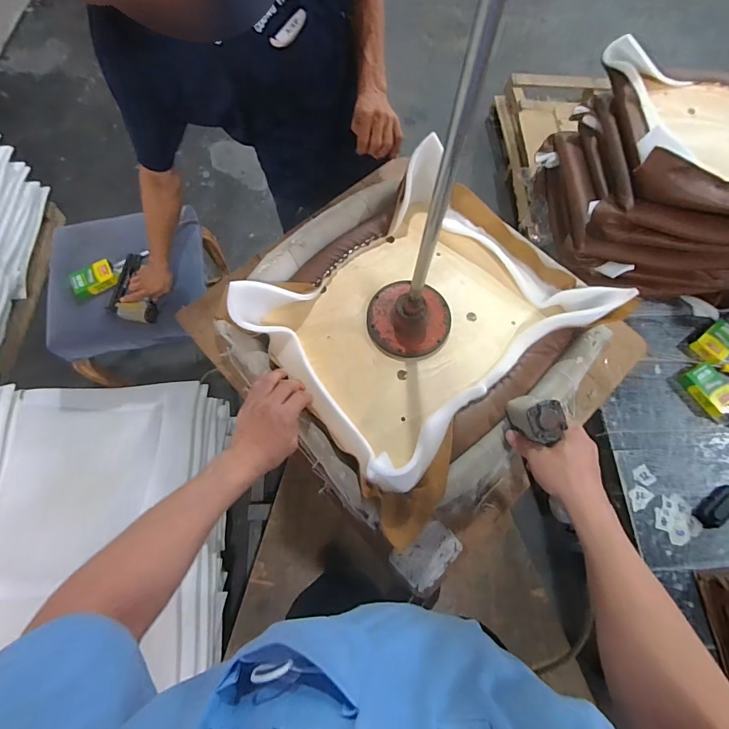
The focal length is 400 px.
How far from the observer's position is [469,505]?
2.121 feet

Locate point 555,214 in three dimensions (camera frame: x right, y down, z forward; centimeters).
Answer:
(56.8, -44.6, 118.7)

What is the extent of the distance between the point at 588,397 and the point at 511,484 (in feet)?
0.707

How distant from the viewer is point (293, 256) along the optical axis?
0.738m

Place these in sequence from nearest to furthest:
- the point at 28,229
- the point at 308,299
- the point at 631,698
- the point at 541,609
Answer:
the point at 631,698
the point at 308,299
the point at 541,609
the point at 28,229

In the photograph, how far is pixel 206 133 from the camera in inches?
87.90

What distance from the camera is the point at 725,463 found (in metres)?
0.960

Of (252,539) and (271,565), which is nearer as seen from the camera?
(271,565)

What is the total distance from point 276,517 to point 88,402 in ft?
2.383

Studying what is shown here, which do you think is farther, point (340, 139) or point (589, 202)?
point (589, 202)

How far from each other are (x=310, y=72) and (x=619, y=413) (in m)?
1.031

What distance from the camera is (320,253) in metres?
0.764

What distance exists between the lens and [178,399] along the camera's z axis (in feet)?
4.125

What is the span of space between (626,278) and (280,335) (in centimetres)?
95.5

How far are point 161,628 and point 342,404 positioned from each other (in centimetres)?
89.7

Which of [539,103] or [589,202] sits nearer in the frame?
[589,202]

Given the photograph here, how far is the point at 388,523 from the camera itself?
1.848 ft

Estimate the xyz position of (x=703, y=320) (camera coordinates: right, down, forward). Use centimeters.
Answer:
(92.3, -11.9, 108.5)

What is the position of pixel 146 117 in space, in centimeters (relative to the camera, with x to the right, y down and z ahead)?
(-42.5, -48.2, 77.6)

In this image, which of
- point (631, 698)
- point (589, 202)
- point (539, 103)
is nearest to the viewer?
point (631, 698)

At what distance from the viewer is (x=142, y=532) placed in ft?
1.348

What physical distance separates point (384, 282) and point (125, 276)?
2.746 ft

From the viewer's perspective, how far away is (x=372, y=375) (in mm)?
676
